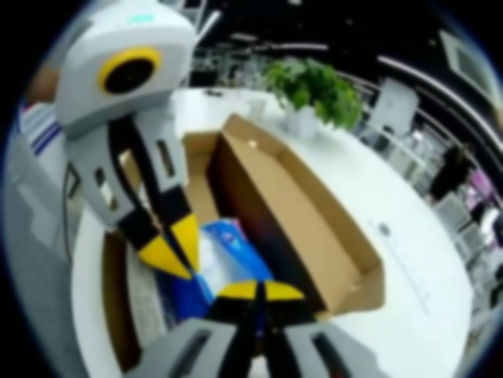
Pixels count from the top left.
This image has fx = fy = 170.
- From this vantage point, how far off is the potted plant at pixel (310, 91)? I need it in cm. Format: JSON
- {"answer_cm": 41.3}
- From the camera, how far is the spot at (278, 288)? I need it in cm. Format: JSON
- {"answer_cm": 9.2}
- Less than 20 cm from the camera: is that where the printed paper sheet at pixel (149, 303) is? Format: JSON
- {"answer": true}
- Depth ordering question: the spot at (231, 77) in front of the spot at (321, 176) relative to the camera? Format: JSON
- {"answer": false}
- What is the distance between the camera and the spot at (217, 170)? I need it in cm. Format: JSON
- {"answer_cm": 27.5}
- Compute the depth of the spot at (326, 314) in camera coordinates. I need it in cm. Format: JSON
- {"answer_cm": 9.0}
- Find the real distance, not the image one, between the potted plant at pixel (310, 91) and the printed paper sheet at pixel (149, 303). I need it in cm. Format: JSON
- {"answer_cm": 58.3}
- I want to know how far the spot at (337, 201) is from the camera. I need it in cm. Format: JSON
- {"answer_cm": 25.3}
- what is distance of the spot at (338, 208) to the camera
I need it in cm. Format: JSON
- {"answer_cm": 25.0}
